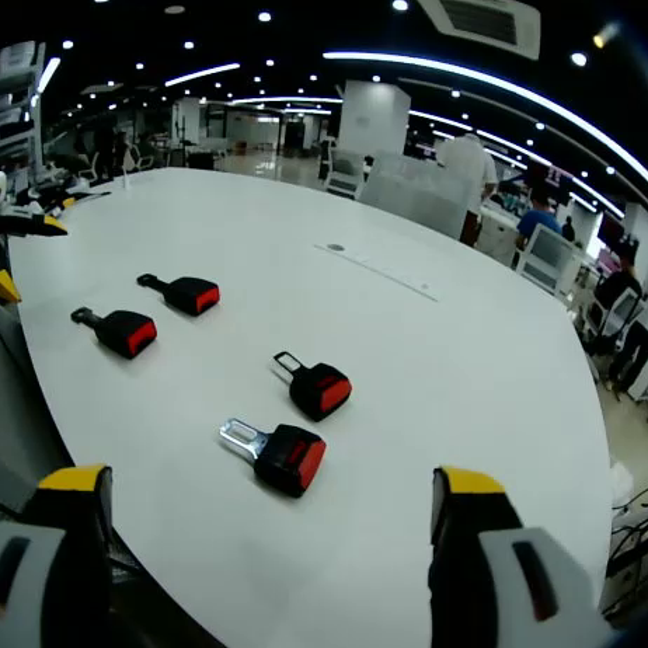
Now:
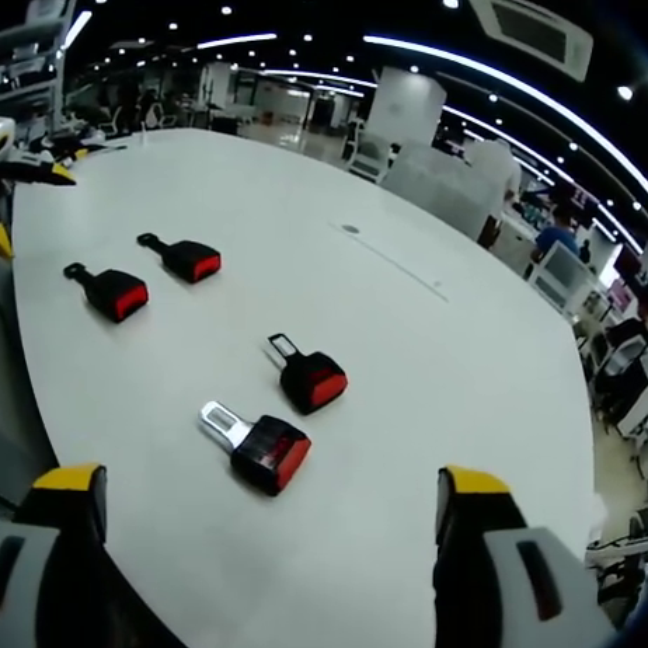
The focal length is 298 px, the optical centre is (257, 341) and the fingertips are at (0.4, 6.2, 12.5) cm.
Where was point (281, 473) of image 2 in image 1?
[302, 474]
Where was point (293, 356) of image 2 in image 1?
[299, 371]
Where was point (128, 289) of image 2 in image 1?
[137, 327]
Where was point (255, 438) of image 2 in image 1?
[274, 445]
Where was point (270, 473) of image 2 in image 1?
[292, 476]
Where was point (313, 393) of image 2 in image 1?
[322, 400]
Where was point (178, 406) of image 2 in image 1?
[197, 427]
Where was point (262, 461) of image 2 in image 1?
[283, 466]
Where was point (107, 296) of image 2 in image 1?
[118, 335]
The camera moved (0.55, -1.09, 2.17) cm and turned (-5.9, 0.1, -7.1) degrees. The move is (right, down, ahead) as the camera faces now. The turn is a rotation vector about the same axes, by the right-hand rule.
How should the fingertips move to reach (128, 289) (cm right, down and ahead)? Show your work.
Same point in image 1: (137, 327)
Lens distortion: too large to triangulate
Estimated depth ≈ 29.0 cm
Right of the camera ≈ -13.6 cm
Down from the camera ≈ -5.5 cm
Offset = (right, down, depth) - fingertips = (-13.6, -5.5, 29.0) - (0.4, 6.2, 12.5) = (-14.0, -11.7, 16.5) cm
Between the fingers? no
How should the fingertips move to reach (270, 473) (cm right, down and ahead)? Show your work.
Same point in image 1: (292, 476)
Lens distortion: small
Without the rotation = (292, 476) rotated by (5.9, -0.1, 7.1) degrees = (276, 444)
Disparity in y = 444 - 473 = -29 px
Pixels from centre = 444 - 341 = 103 px
Depth = (focal length · move down - pixels from centre · move ahead) / disparity = (298 · (-1.09) - 103 · 2.17) / (-29) = (-324.82 - 223.51) / (-29) = -548.33 / (-29) = 18.9 cm
Right of the camera ≈ 0.9 cm
Down from the camera ≈ 9.0 cm
Offset = (right, down, depth) - fingertips = (0.9, 9.0, 18.9) - (0.4, 6.2, 12.5) = (0.5, 2.8, 6.4) cm
Between the fingers? no
